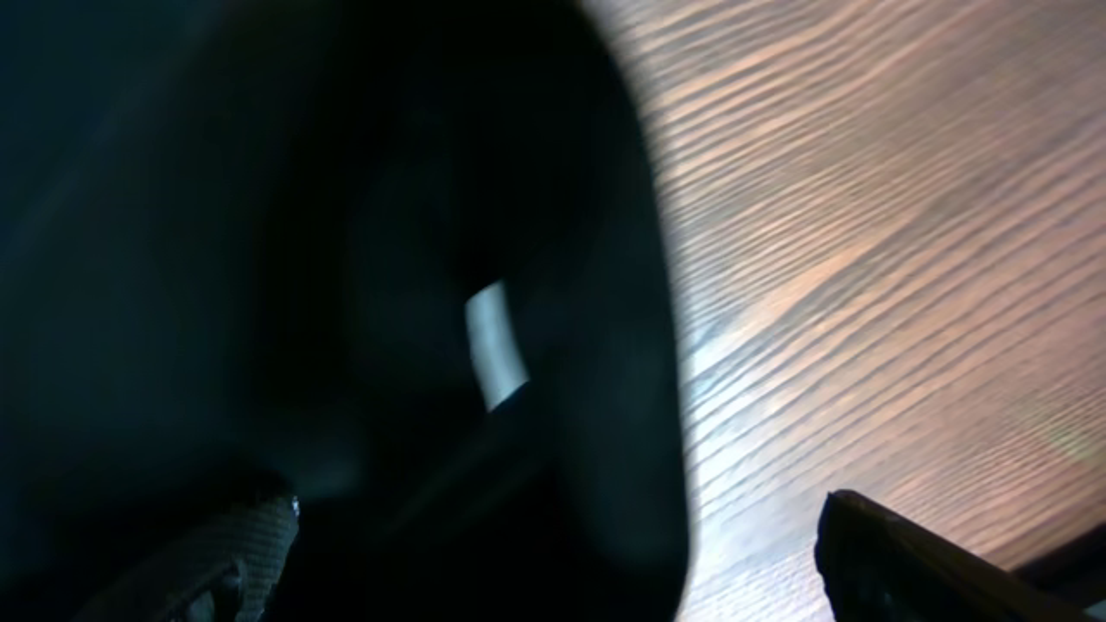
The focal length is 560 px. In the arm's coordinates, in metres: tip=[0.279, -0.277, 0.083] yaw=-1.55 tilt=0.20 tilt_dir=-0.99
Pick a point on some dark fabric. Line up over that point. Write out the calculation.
Dark fabric: at (351, 158)
Where the gripper would land: (505, 322)
Gap right in the picture ≈ -0.041 m
Gap up in the picture ≈ 0.051 m
Picture right, in the arm's axes = (cos(yaw), sin(yaw)) = (cos(-1.55), sin(-1.55)) = (0.021, -1.000)
Picture up, in the arm's axes = (-sin(yaw), cos(yaw)) = (1.000, 0.021)
Move = gap right × picture right + gap up × picture up = -0.041 × (0.021, -1.000) + 0.051 × (1.000, 0.021) = (0.050, 0.042) m
Target = tip + move = (0.279, -0.277) + (0.050, 0.042) = (0.329, -0.235) m
Distance to move = √(0.050² + 0.042²) = 0.065 m
Lined up before moving (within 0.02 m)? 0.065 ≥ 0.02, so no
